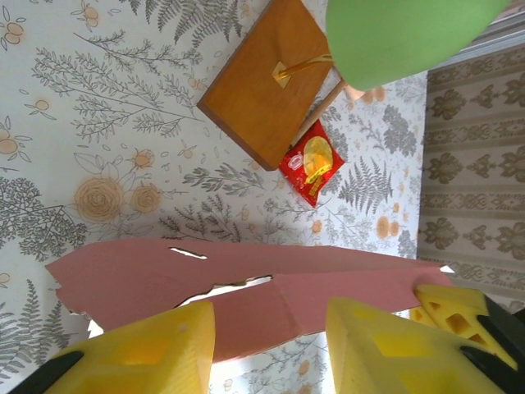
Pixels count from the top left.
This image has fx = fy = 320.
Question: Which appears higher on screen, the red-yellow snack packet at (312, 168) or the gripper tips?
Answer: The red-yellow snack packet at (312, 168)

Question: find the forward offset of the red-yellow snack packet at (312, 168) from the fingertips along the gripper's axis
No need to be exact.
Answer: 14 inches

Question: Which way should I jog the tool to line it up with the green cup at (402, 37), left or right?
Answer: Right

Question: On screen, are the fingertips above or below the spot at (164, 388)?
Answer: Above

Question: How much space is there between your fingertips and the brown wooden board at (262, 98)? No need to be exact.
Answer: 13 inches

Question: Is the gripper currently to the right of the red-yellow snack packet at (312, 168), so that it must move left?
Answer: No

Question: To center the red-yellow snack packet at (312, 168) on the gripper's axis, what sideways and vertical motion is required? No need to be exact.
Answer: Right 2 inches, down 3 inches

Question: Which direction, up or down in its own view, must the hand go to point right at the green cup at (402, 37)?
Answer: Up

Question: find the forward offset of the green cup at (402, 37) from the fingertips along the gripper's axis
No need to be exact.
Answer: 6 inches

